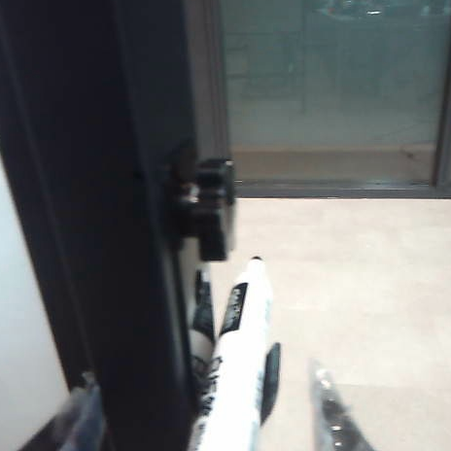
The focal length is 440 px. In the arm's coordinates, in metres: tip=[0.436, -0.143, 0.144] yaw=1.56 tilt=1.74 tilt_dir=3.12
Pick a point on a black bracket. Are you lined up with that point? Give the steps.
Black bracket: pixel (209, 203)
Going straight down, the gripper lands at: (208, 415)
Offset right in the picture: about 0.002 m
Offset up in the picture: about 0.008 m
Picture right, in the arm's axes = (cos(yaw), sin(yaw)) = (cos(1.56), sin(1.56)) = (0.011, 1.000)
Picture up, in the arm's axes = (-sin(yaw), cos(yaw)) = (-1.000, 0.011)
Move = offset right * picture right + offset up * picture up = 0.002 * (0.011, 1.000) + 0.008 * (-1.000, 0.011) = (-0.008, 0.002) m
Target = tip + move = (0.436, -0.143) + (-0.008, 0.002) = (0.428, -0.141) m
Distance to move = sqrt((-0.008)^2 + 0.002^2) = 0.008 m
Lined up (within 0.02 m)? 0.008 < 0.02, so yes
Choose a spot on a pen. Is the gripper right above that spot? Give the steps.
Pen: pixel (234, 372)
Going straight down, the gripper lands at: (208, 415)
Offset right in the picture: about 0.005 m
Offset up in the picture: about 0.014 m
Picture right, in the arm's axes = (cos(yaw), sin(yaw)) = (cos(1.56), sin(1.56)) = (0.011, 1.000)
Picture up, in the arm's axes = (-sin(yaw), cos(yaw)) = (-1.000, 0.011)
Move = offset right * picture right + offset up * picture up = 0.005 * (0.011, 1.000) + 0.014 * (-1.000, 0.011) = (-0.014, 0.005) m
Target = tip + move = (0.436, -0.143) + (-0.014, 0.005) = (0.422, -0.138) m
Distance to move = sqrt((-0.014)^2 + 0.005^2) = 0.015 m
Lined up (within 0.02 m)? 0.015 < 0.02, so yes
